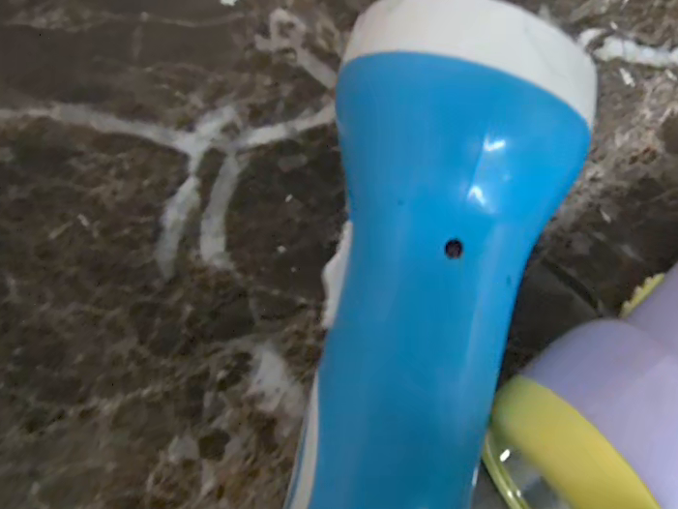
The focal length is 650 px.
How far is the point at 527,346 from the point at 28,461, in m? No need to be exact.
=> about 0.10 m
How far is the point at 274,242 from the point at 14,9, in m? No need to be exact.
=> about 0.07 m
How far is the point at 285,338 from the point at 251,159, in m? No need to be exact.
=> about 0.04 m
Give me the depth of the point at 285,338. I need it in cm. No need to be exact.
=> about 14 cm
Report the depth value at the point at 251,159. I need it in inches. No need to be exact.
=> about 6 in
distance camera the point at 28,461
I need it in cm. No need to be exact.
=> about 13 cm
